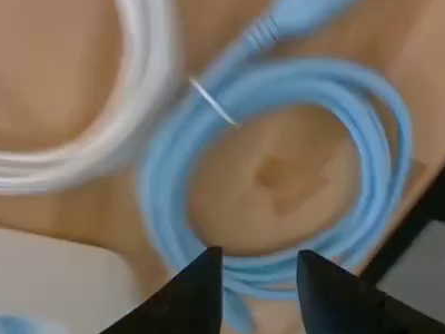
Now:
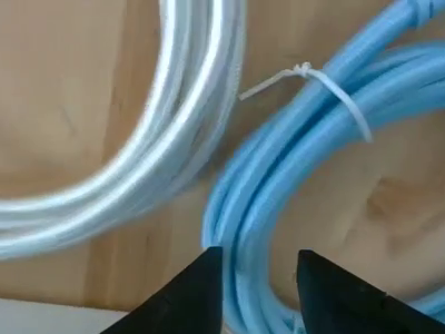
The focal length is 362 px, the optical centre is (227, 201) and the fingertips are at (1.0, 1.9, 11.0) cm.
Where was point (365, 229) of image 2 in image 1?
[256, 194]
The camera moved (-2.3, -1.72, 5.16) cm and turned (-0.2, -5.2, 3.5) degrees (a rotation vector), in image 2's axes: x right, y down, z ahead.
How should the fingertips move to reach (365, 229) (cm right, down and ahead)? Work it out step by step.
Same point in image 1: (256, 194)
Lens distortion: small
Without the rotation = (256, 194) rotated by (0.2, 5.2, -3.5) degrees = (289, 190)
Shift in x = 289 - 365 = -76 px
Pixels from centre = 289 - 227 = 62 px
Depth = (focal length * move right - pixels from centre * move ahead) / shift = (362 * (-2.3) - 62 * 5.16) / (-76) = (-832.6 - 319.92) / (-76) = -1152.52 / (-76) = 15.2 cm
Right of the camera = (x - centre x) * depth / focal length = (365 - 227) * 15.2 / 362 = 5.8 cm
Down from the camera = (y - centre y) * depth / focal length = (229 - 201) * 15.2 / 362 = 1.2 cm
From the fingertips = (right, down, depth) - fingertips = (5.8, 1.2, 15.2) - (1.0, 1.9, 11.0) = (4.8, -0.7, 4.2) cm
Between the fingers? no
